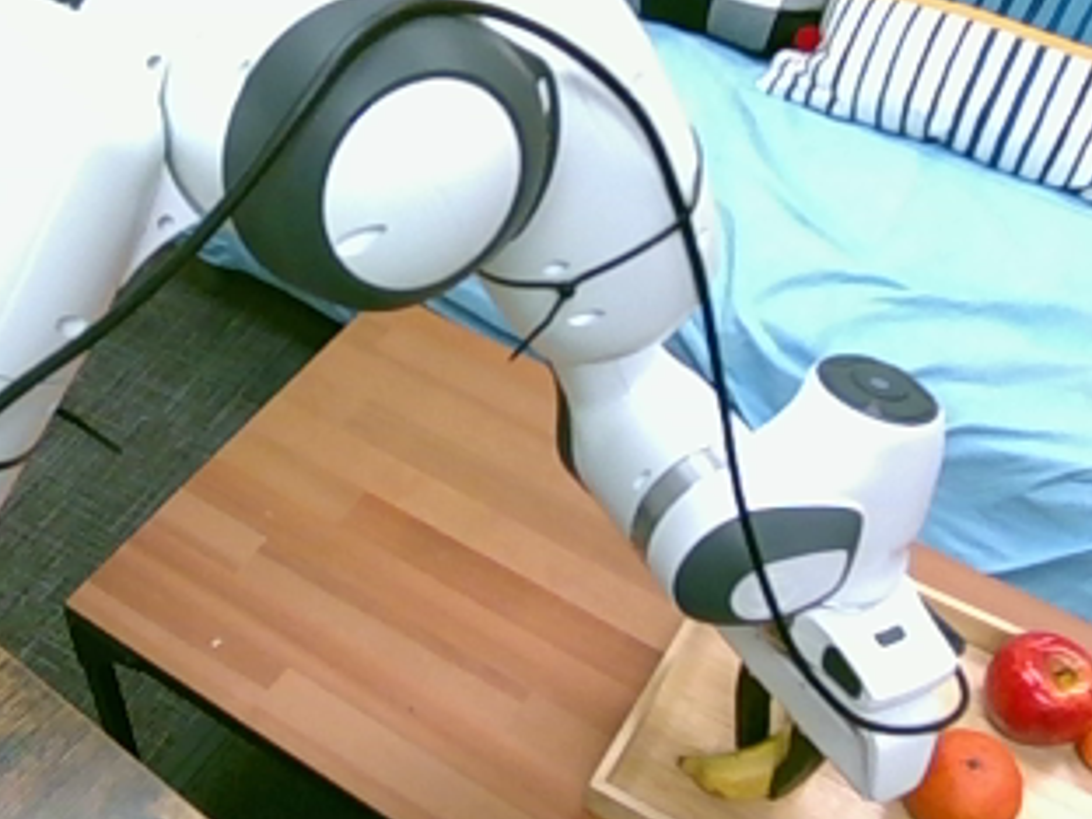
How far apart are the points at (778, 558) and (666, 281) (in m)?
0.22
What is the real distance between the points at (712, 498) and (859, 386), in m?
0.10
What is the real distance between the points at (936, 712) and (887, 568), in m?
0.09
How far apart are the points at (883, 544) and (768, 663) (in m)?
0.16
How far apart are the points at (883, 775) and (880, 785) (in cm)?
1.0
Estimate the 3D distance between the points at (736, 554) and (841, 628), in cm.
12.8
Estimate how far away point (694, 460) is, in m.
0.76
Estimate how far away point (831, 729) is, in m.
0.85
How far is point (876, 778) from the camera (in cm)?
81.7
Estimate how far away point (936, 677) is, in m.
0.80
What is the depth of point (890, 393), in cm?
74.4
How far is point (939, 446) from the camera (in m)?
0.76
